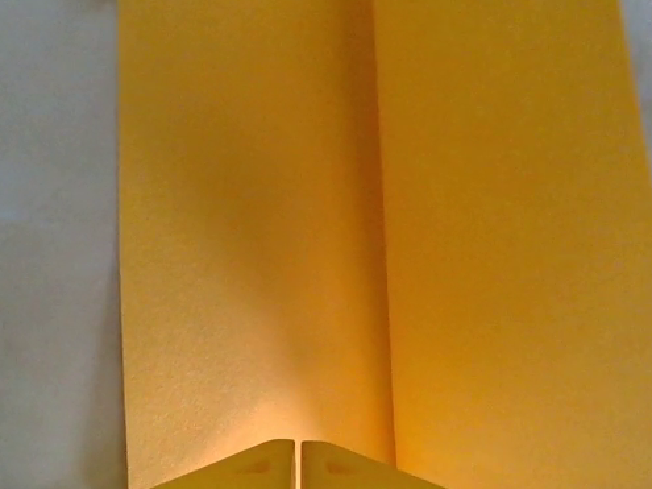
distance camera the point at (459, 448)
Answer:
The depth is 11cm.
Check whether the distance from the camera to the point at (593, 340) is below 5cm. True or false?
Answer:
False
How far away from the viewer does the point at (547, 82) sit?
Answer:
That's 8cm.
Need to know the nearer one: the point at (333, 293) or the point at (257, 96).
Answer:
The point at (257, 96), it seems.
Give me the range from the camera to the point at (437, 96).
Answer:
The point at (437, 96) sits about 9cm away.
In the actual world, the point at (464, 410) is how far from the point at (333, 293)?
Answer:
About 4cm apart.
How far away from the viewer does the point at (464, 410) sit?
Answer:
That's 11cm.
